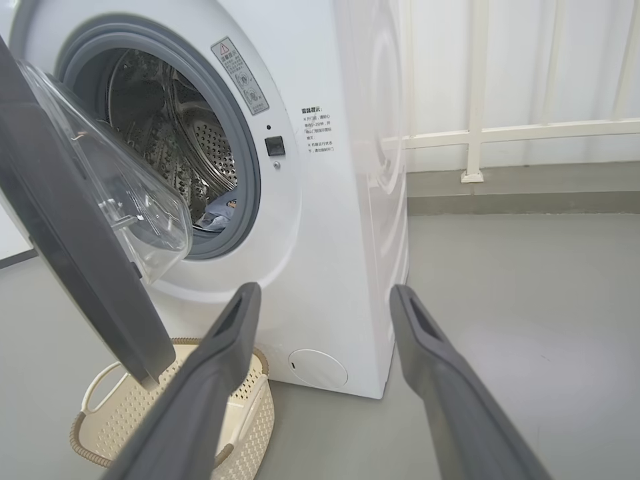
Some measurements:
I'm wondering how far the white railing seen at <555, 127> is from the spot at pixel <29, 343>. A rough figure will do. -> Roughly 1.65 m
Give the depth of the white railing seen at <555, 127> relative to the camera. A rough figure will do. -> Roughly 0.93 m
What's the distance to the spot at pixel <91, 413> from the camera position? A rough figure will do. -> Roughly 0.49 m
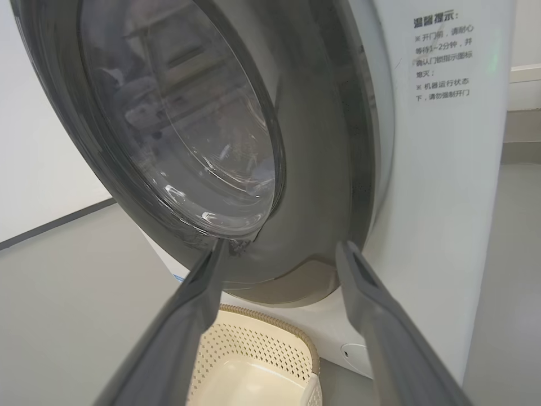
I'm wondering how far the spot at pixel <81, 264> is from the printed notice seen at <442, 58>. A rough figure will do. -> Roughly 1.26 m
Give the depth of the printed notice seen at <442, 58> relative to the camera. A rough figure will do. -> Roughly 0.14 m
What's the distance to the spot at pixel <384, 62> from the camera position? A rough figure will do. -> Roughly 0.15 m
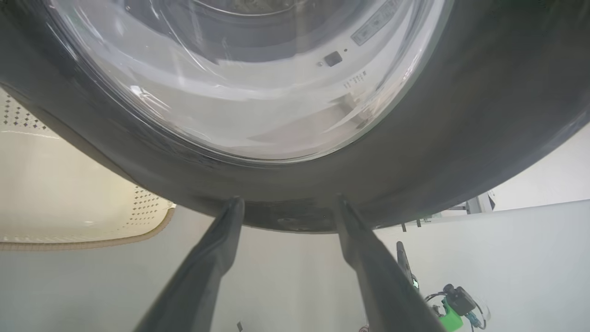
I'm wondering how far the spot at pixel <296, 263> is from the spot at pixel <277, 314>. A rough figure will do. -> Roughly 0.16 m
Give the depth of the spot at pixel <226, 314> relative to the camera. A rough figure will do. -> Roughly 0.54 m
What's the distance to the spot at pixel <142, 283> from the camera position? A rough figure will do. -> Roughly 0.43 m
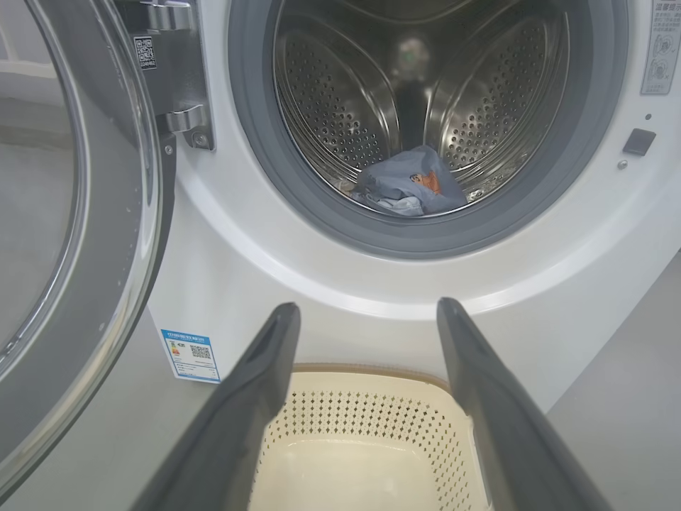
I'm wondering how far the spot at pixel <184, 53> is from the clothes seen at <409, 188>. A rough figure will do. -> Roughly 0.26 m
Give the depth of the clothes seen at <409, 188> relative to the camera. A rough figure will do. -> Roughly 0.42 m
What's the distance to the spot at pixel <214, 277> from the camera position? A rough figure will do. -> Roughly 0.40 m
